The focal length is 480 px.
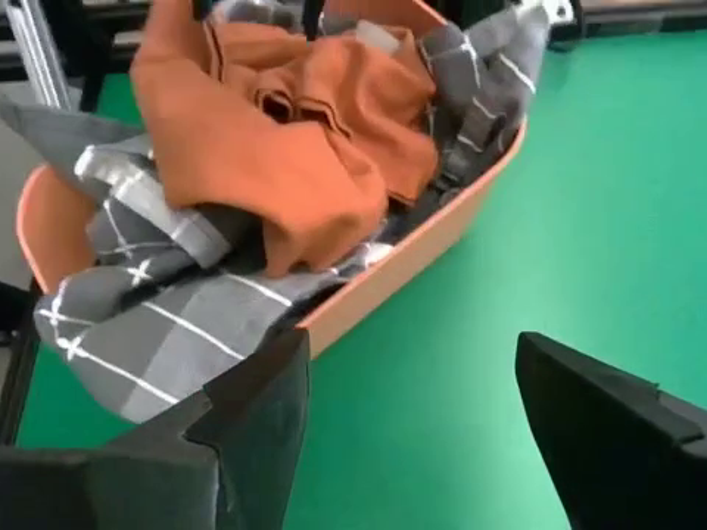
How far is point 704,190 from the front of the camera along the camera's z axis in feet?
1.168

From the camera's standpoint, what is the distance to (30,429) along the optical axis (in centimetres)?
35.5

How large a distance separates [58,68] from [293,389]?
17.65 inches

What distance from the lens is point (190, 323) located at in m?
0.212

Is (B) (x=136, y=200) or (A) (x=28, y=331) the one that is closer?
(B) (x=136, y=200)

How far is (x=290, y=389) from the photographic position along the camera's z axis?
0.087m

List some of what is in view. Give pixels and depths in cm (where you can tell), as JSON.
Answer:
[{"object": "orange basket", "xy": [424, 251]}, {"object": "rust-orange towel", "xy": [293, 134], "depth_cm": 21.8}]

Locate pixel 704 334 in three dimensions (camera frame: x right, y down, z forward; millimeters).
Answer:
(242, 48, 317)

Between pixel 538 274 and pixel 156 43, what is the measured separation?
284 millimetres

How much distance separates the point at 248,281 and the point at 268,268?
0.036 feet

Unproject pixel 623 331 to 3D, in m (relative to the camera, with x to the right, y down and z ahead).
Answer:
(0.189, 0.047, 0.325)

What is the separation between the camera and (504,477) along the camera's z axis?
0.300 meters

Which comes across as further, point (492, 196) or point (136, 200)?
point (492, 196)

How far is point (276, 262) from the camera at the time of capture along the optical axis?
0.703ft

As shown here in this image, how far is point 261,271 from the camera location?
0.226 meters

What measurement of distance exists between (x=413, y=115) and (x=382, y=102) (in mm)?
22

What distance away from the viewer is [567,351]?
3.57 inches

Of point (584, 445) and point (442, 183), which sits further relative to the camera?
point (442, 183)
